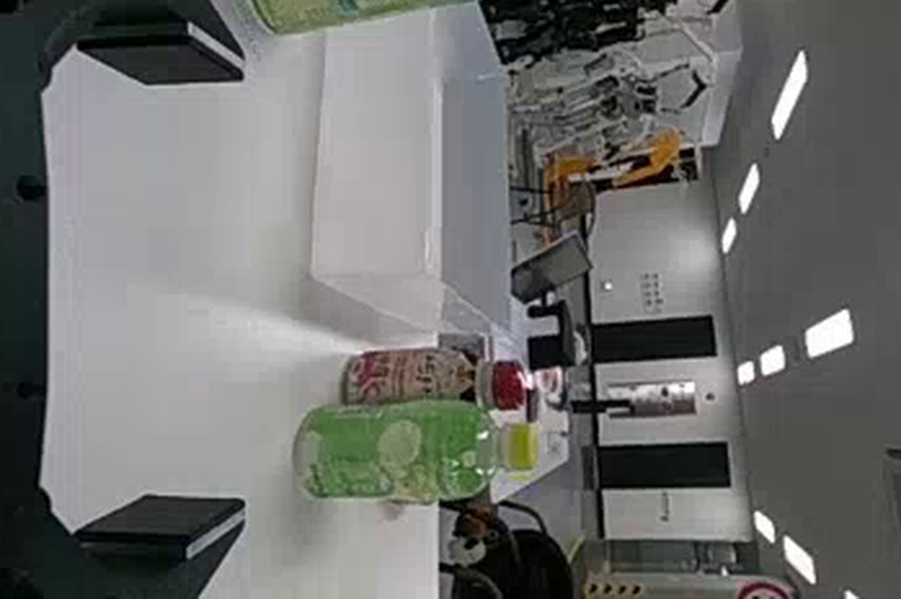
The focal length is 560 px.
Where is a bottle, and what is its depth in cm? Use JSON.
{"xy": [419, 450], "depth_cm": 34.8}
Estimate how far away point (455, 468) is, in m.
0.348
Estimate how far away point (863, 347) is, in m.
4.110
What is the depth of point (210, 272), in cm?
31.0
